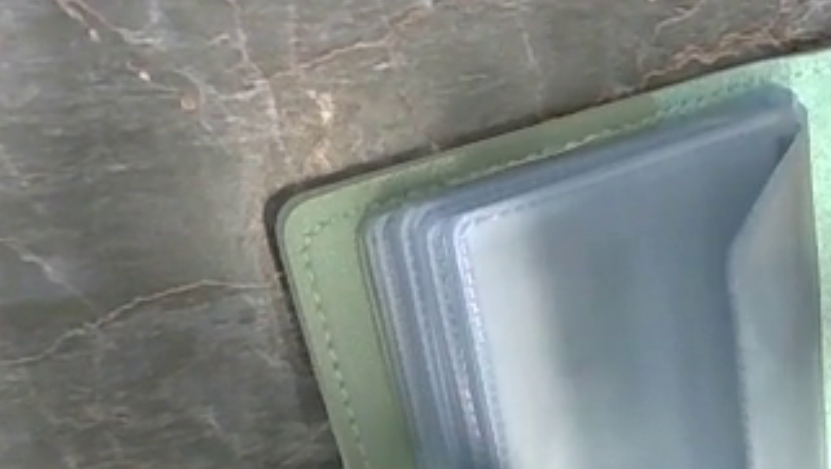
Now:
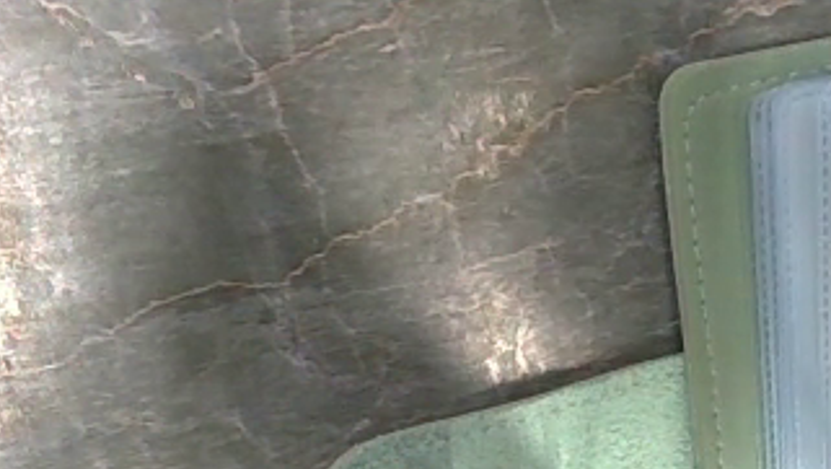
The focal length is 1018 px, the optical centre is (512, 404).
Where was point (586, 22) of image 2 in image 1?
[558, 56]
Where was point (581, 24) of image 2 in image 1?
[553, 58]
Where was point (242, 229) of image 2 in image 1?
[231, 230]
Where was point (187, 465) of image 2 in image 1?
[157, 461]
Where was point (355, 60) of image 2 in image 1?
[351, 75]
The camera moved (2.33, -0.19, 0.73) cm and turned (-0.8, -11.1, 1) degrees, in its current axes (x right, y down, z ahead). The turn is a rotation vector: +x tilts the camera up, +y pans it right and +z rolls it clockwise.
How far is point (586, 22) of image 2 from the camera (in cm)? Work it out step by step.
Same point in image 1: (558, 56)
Lens distortion: small
Without the rotation = (558, 56) rotated by (0.8, 11.1, -1) degrees = (754, 28)
Disparity in x = 754 - 586 = 168 px
Pixels from centre = 754 - 512 = 242 px
Depth = (focal length × move right - pixels from centre × move ahead) / disparity = (1018 × 2.33 - 242 × 0.73) / 168 = (2371.94 - 176.66) / 168 = 2195.28 / 168 = 13.1 cm
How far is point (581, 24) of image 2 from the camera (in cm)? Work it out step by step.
Same point in image 1: (553, 58)
Lens distortion: small
Without the rotation = (553, 58) rotated by (0.8, 11.1, -1) degrees = (749, 30)
Disparity in x = 749 - 581 = 168 px
Pixels from centre = 749 - 512 = 237 px
Depth = (focal length × move right - pixels from centre × move ahead) / disparity = (1018 × 2.33 - 237 × 0.73) / 168 = (2371.94 - 173.01) / 168 = 2198.93 / 168 = 13.1 cm
